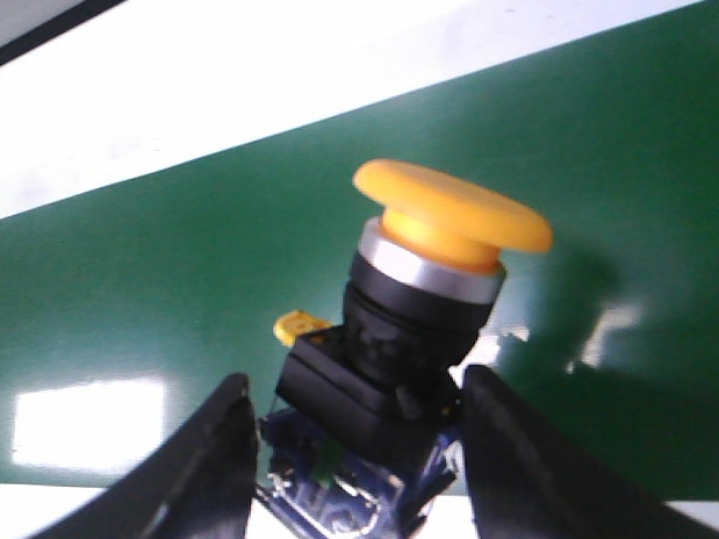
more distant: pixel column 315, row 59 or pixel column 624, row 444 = pixel column 315, row 59
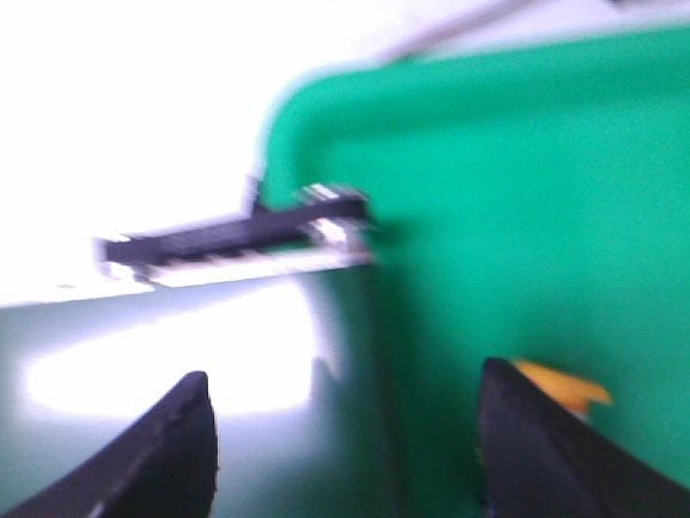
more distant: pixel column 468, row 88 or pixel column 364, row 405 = pixel column 468, row 88
